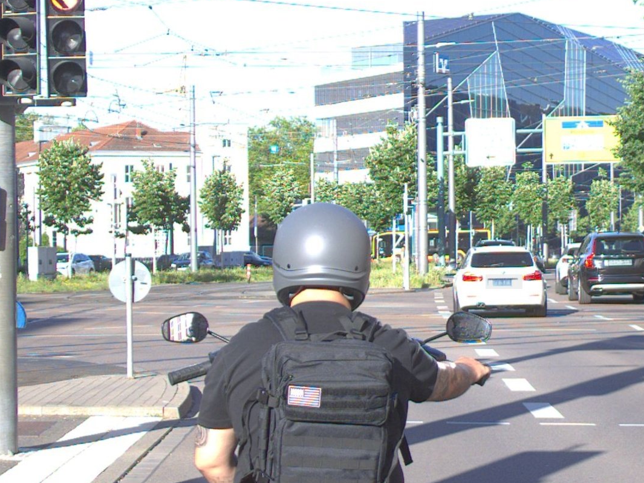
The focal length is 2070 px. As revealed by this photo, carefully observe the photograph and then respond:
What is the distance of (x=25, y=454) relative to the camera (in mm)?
14134

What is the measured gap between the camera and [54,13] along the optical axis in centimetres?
1385

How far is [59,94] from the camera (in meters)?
13.8

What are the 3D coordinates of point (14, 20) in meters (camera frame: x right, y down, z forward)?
(-2.05, -1.47, 13.95)

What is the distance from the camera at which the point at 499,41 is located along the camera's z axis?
142 feet

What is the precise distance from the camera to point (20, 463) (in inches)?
540

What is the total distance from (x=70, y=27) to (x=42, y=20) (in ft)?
0.87

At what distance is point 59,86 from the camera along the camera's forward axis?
1381 centimetres

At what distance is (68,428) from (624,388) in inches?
268

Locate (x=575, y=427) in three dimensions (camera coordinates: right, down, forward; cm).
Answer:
(208, 151, 1692)

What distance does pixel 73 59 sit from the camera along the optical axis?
45.6ft

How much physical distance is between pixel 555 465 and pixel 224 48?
34392mm

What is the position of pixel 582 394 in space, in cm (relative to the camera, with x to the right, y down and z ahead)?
(254, 148, 2013)

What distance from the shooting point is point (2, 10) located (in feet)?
45.4

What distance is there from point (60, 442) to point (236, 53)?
29.5 meters

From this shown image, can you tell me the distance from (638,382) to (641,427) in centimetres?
460

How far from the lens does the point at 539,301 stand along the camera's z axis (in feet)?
132
